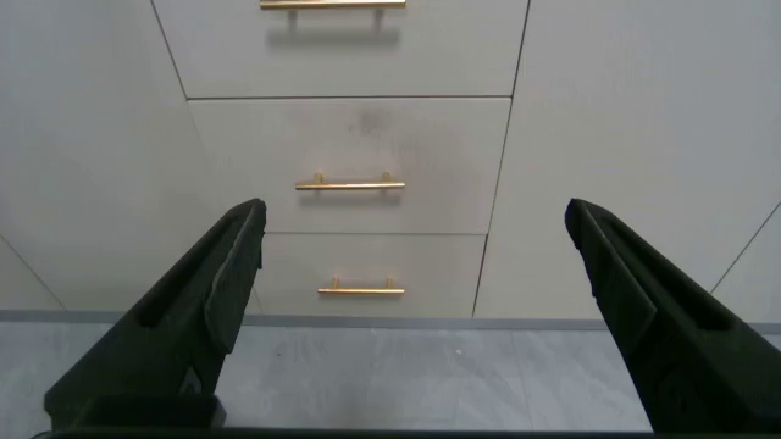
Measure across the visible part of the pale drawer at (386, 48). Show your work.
Real span: about 41.0 cm
Edges: (171, 48), (519, 48)
Span in the image = 519 - 171 = 348 px
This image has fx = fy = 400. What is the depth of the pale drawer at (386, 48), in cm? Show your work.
Depth = focal length * real span / span in the image = 400 * 41.0 / 348 = 47.1 cm
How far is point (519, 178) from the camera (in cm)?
58.7
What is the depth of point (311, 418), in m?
0.73
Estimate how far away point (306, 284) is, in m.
0.76
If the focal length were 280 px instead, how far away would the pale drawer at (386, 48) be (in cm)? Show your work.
Depth = focal length * real span / span in the image = 280 * 41.0 / 348 = 33.0 cm
